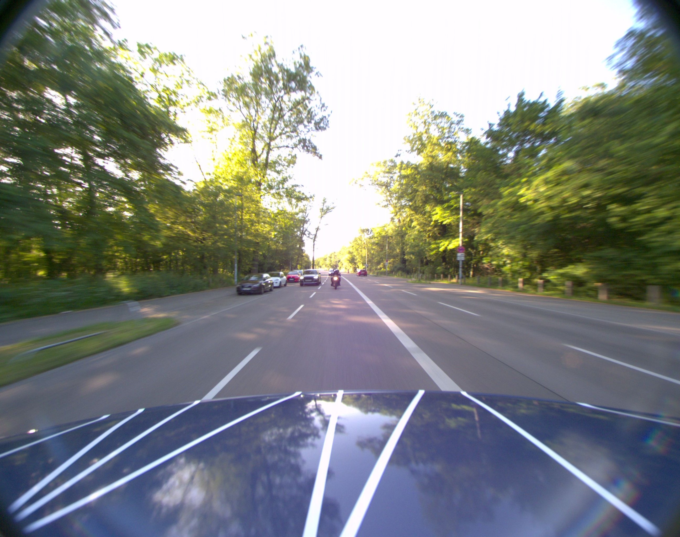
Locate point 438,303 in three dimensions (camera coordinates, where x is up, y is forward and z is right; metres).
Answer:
(-1.45, 10.78, 4.37)

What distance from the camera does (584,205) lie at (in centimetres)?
1124

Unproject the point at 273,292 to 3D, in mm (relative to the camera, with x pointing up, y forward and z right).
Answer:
(-1641, 18405, -5216)

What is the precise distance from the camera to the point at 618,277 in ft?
33.0

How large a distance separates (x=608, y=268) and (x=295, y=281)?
26.5 metres

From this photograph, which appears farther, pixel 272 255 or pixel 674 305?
pixel 272 255

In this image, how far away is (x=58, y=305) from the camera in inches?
333

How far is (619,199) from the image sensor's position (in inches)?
452

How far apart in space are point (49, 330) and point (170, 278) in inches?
307

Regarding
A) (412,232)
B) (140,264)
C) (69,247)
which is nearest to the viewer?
(69,247)

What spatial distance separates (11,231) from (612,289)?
23596 millimetres

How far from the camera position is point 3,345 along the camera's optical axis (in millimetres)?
5616

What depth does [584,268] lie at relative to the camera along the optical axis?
12.2 m

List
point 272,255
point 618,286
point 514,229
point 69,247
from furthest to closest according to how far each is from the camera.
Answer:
1. point 272,255
2. point 514,229
3. point 618,286
4. point 69,247

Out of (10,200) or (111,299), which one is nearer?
(10,200)

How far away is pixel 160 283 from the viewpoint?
13557 mm

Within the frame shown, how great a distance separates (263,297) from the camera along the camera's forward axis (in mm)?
15021

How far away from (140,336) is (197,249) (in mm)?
12883

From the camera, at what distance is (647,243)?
9.45 m

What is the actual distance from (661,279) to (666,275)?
33cm

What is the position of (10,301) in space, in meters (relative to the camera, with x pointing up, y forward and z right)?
(-0.94, 7.39, -10.22)

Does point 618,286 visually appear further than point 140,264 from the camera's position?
No

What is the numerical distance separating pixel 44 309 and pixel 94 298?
1.81 m
